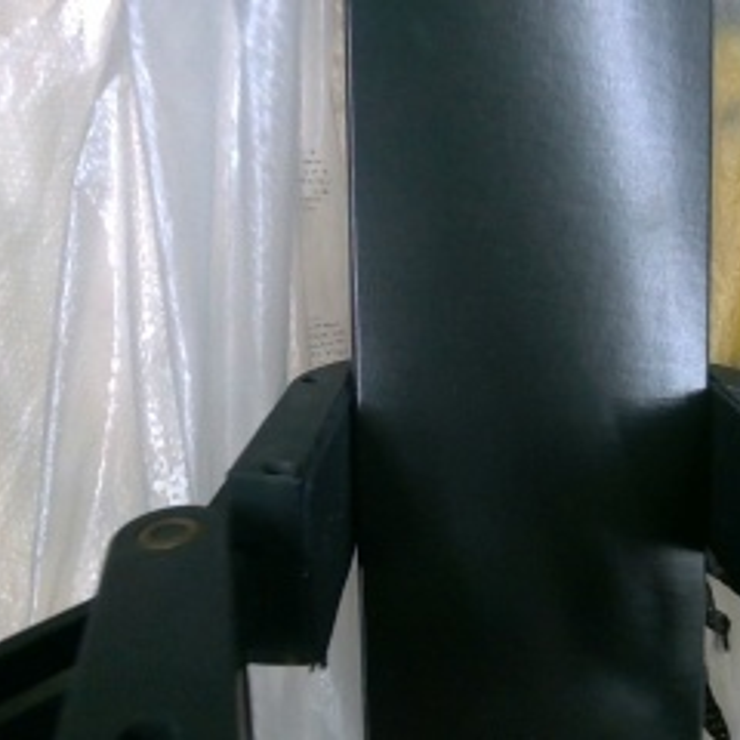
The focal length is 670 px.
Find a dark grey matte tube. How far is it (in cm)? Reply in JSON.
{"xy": [528, 309], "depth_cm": 9.0}
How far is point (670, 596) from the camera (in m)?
0.09
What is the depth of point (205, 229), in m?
0.14
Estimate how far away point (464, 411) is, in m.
0.09
